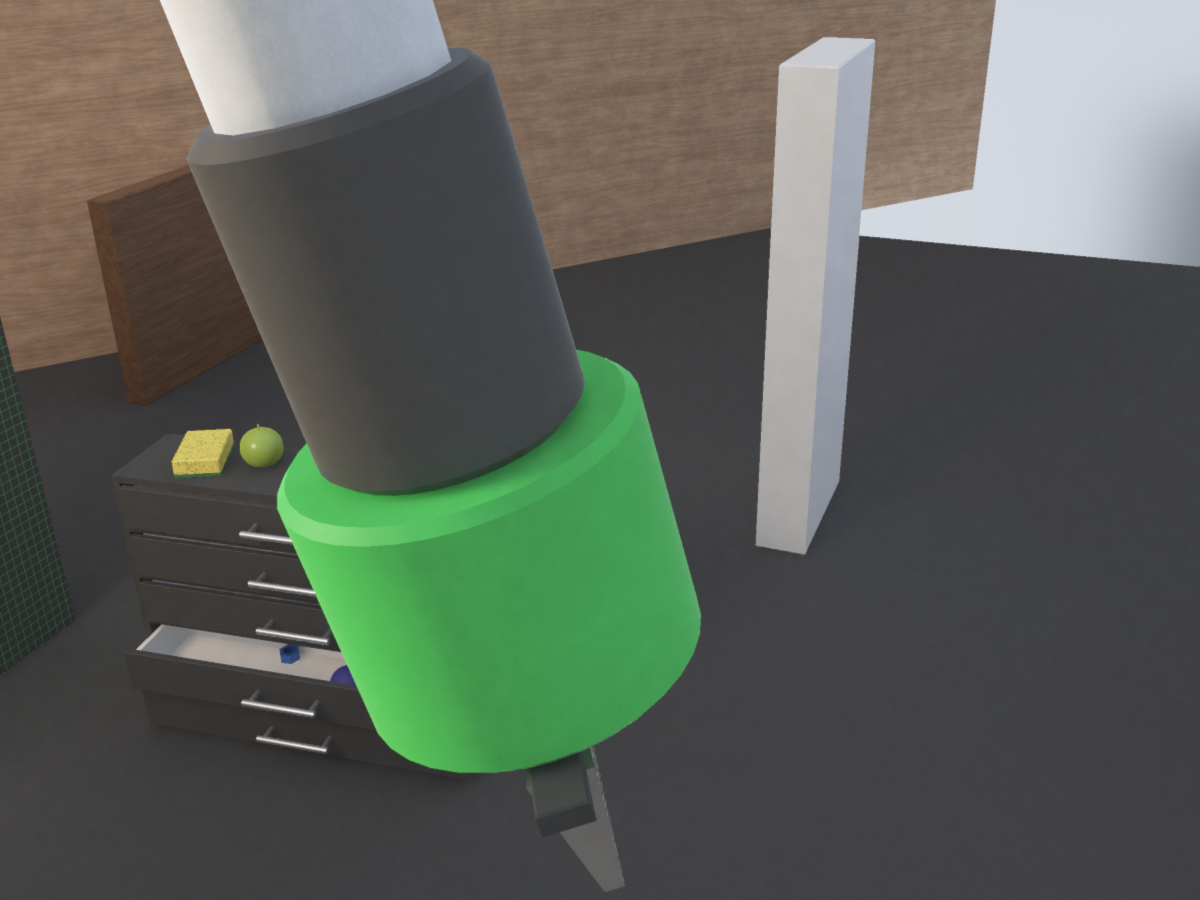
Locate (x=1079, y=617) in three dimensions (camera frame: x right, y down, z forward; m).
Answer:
(0.935, 0.327, 2.362)

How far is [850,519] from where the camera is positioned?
2.718 metres

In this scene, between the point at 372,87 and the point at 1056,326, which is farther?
the point at 1056,326

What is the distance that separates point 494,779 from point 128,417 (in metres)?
1.811

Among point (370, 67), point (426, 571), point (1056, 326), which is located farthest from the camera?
point (1056, 326)

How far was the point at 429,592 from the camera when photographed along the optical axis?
232 mm

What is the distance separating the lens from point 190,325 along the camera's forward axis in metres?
3.451

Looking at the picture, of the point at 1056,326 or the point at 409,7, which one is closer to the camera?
the point at 409,7

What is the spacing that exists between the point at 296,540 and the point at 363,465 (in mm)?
25

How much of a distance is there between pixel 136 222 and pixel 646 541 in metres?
3.247

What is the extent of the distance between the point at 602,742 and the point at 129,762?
792mm

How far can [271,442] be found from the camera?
76.43 inches

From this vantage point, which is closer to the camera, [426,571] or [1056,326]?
[426,571]

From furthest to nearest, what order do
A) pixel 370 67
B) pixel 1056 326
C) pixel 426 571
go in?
pixel 1056 326 > pixel 426 571 > pixel 370 67

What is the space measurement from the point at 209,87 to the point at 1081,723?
213.8cm

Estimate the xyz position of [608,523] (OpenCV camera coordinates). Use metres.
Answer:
(0.002, 0.015, 0.240)

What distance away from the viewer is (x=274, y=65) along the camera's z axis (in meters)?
0.204

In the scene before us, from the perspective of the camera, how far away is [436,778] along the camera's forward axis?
1.980 metres

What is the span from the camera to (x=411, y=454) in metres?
0.230

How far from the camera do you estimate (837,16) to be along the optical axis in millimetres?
4571

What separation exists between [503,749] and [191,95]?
364.8 cm

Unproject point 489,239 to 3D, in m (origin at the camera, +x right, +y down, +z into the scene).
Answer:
(-0.020, -0.038, 0.221)

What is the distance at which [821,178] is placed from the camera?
2228 millimetres
